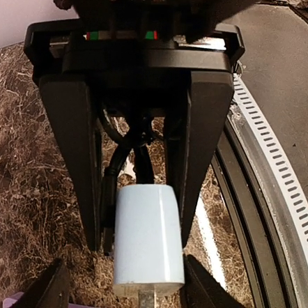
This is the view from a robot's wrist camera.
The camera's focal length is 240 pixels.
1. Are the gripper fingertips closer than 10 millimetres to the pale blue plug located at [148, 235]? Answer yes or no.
no
